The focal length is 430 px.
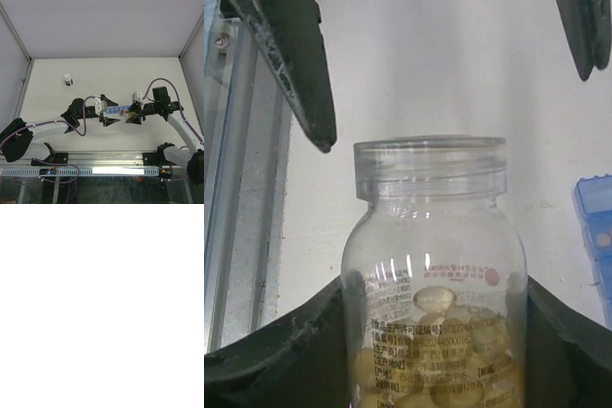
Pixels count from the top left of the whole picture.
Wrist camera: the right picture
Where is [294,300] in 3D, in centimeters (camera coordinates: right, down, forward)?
(-8.1, 7.0, 31.4)

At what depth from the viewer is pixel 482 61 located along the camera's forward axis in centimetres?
37.4

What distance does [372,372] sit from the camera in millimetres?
103

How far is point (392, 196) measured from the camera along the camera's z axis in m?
0.100

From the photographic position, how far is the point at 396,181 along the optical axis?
0.098 m

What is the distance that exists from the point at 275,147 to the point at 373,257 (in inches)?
11.63

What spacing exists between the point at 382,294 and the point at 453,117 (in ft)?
0.900

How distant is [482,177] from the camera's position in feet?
0.325

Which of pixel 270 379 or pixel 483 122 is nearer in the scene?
pixel 270 379

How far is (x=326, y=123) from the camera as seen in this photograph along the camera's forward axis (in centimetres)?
14.0

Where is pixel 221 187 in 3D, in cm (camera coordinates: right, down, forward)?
(-15.2, -1.3, 36.7)

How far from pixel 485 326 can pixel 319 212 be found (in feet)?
0.837

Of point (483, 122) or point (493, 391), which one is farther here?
point (483, 122)

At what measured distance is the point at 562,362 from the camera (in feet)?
0.264

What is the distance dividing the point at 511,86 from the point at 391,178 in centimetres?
29.1

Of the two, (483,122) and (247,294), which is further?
(483,122)

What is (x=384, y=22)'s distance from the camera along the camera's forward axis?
1.337ft

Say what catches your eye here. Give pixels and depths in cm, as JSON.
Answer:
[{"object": "pills", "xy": [435, 396], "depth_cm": 9.7}, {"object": "bottle", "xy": [432, 329], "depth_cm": 9.7}]
